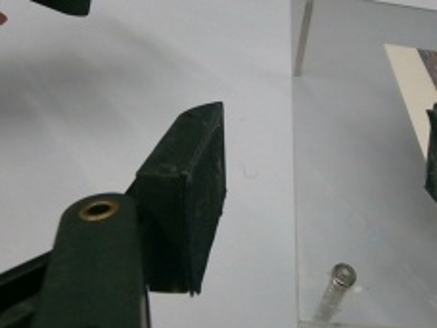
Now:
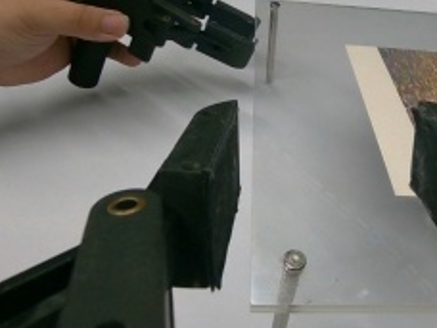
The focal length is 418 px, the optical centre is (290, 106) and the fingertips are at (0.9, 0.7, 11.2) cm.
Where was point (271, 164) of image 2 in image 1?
[310, 165]
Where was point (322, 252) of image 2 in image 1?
[359, 262]
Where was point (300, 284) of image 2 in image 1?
[343, 300]
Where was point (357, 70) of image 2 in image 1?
[397, 71]
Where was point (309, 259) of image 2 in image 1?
[357, 275]
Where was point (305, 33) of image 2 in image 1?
[342, 28]
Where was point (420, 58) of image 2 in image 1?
out of view
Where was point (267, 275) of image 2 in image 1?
[312, 288]
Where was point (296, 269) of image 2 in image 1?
[345, 285]
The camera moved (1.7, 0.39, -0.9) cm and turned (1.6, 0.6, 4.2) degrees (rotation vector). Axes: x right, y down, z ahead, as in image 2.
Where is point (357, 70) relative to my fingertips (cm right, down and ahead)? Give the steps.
In image 1: (397, 71)
Lens distortion: small
With the camera's turn undone = (397, 71) rotated by (-1.6, -0.6, -4.2) degrees = (390, 75)
Disparity in x = 390 - 357 = 33 px
Pixels from centre = 390 - 290 = 100 px
Depth = (focal length * move right - pixels from centre * move ahead) / disparity = (418 * 1.7 - 100 * (-0.9)) / 33 = (710.6 - (-90)) / 33 = 800.6 / 33 = 24.3 cm
Right of the camera = (x - centre x) * depth / focal length = (357 - 290) * 24.3 / 418 = 3.9 cm
Down from the camera = (y - centre y) * depth / focal length = (70 - 106) * 24.3 / 418 = -2.1 cm
From the fingertips = (right, down, depth) - fingertips = (3.9, -2.1, 24.3) - (0.9, 0.7, 11.2) = (3.0, -2.8, 13.1) cm
Would the fingertips close on that exact spot? no
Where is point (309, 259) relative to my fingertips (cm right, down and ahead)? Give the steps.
In image 1: (357, 275)
Lens distortion: small
With the camera's turn undone = (357, 275) rotated by (-1.6, -0.6, -4.2) degrees = (366, 283)
Disparity in x = 366 - 309 = 57 px
Pixels from centre = 366 - 290 = 76 px
Depth = (focal length * move right - pixels from centre * move ahead) / disparity = (418 * 1.7 - 76 * (-0.9)) / 57 = (710.6 - (-68.4)) / 57 = 779 / 57 = 13.7 cm
Right of the camera = (x - centre x) * depth / focal length = (309 - 290) * 13.7 / 418 = 0.6 cm
Down from the camera = (y - centre y) * depth / focal length = (259 - 106) * 13.7 / 418 = 5.0 cm
From the fingertips = (right, down, depth) - fingertips = (0.6, 5.0, 13.7) - (0.9, 0.7, 11.2) = (-0.3, 4.3, 2.5) cm
Would the fingertips close on that exact spot? no
